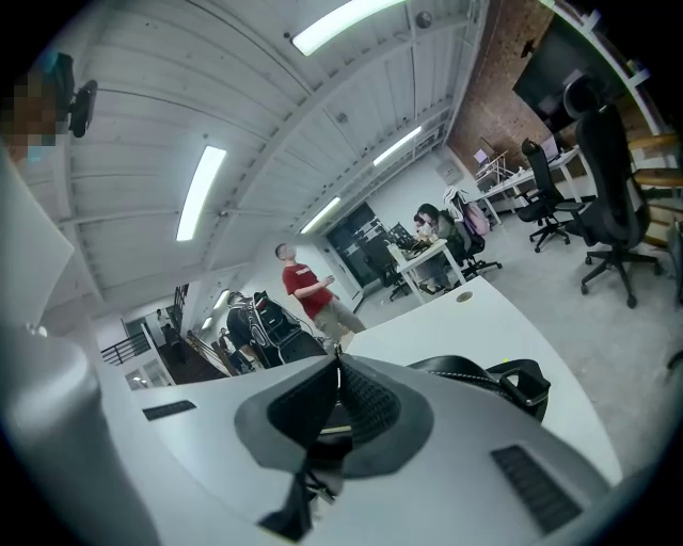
What depth would a depth sensor at the camera report for the surface at <376, 353>, in centimetres?
51cm
Depth check: is the surface at <320, 294> in front of the surface at <413, 139> from the camera's point of view?
Yes
Would you say the surface at <328, 126> lies more than 82cm from where the camera is?
Yes
In this picture, how far from the camera is the surface at <409, 287>, in centimetres?
329cm
